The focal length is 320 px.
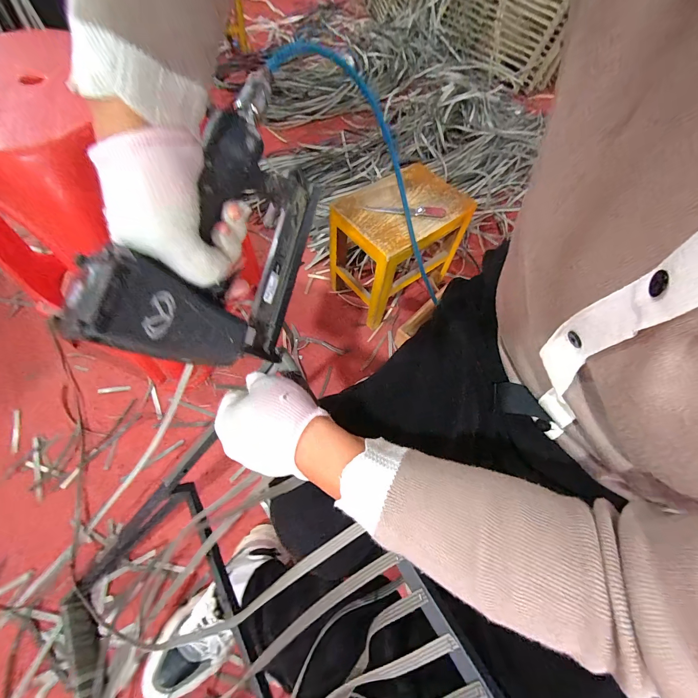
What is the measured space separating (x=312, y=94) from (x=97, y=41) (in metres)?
1.611

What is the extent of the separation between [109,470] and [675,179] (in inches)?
34.55

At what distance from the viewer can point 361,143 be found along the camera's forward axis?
121.5 cm

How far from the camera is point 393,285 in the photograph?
2.562ft

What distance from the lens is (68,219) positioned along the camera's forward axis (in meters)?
0.442

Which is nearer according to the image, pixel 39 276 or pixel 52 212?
pixel 52 212

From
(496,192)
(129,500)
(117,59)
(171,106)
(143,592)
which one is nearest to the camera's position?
(117,59)

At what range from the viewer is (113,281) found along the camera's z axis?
18.3 cm

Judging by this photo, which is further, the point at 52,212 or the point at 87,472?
the point at 87,472

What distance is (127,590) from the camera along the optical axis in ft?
1.861

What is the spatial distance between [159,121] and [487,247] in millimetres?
1073

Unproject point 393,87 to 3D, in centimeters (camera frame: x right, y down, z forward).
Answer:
(21.4, -124.9, 154.0)

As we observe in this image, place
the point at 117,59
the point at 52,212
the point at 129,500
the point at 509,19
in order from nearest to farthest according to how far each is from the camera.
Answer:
the point at 117,59 → the point at 52,212 → the point at 129,500 → the point at 509,19

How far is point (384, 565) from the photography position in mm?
250

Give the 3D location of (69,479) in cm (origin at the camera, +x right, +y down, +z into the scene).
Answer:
(-55.8, 26.1, 64.5)

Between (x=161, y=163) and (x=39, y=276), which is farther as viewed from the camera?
(x=39, y=276)

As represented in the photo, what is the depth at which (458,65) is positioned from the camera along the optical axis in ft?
5.629

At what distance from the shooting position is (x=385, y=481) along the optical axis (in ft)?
0.719

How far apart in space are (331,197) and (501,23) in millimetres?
1609

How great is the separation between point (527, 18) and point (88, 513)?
266.1 centimetres

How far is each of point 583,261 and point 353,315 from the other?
2.450 ft

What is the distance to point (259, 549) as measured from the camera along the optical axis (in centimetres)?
53.2

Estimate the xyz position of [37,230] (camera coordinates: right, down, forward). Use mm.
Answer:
(-433, -165, 448)
